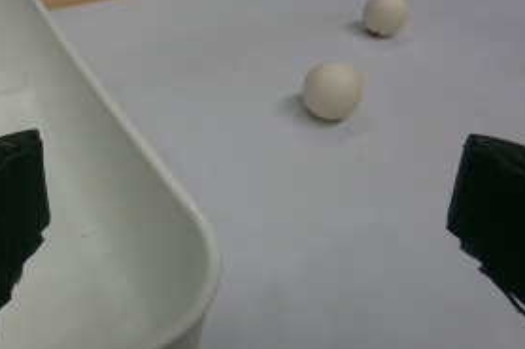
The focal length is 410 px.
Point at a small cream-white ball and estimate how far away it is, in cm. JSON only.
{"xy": [333, 82], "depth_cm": 26.7}
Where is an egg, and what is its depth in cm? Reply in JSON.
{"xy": [386, 10], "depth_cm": 37.2}
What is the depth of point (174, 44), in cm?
36.2
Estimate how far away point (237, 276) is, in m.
0.193
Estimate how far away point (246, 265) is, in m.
0.198
